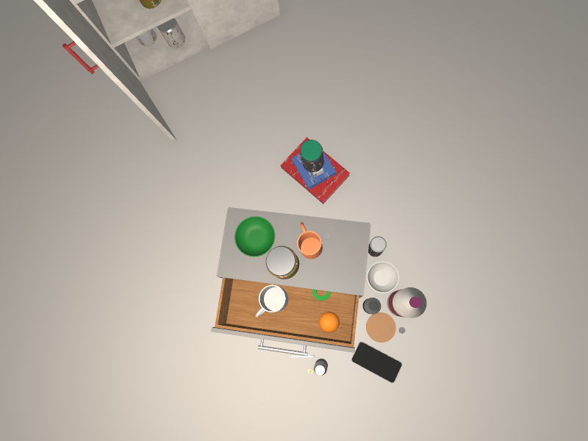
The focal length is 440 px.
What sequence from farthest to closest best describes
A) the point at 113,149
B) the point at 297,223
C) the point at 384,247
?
1. the point at 113,149
2. the point at 384,247
3. the point at 297,223

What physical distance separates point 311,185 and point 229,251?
410mm

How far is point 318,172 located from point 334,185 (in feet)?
0.292

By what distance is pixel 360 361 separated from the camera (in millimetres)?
1470

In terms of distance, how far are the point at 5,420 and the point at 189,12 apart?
5.515 ft

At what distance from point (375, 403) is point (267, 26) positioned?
1467 millimetres

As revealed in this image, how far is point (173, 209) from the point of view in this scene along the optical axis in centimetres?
164.7

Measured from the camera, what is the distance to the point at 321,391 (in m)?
1.471

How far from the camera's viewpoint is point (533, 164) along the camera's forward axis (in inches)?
61.05

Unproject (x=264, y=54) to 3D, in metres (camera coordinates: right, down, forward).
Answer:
(-0.118, -0.655, 1.737)

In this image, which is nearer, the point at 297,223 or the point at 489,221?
the point at 297,223

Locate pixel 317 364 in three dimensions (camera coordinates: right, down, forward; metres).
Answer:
(0.073, 0.456, 1.394)

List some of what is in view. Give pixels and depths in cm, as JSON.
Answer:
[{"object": "bottle", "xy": [320, 367], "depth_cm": 136.4}, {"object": "mug", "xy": [309, 243], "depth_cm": 128.6}, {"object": "phone", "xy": [376, 361], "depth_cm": 146.5}, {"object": "bowl", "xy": [383, 277], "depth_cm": 152.0}]

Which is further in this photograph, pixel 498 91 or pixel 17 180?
pixel 17 180

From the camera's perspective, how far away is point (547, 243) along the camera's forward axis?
1494 mm

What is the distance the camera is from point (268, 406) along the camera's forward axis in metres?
1.478

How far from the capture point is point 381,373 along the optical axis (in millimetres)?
1456

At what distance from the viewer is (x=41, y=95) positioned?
1798 millimetres
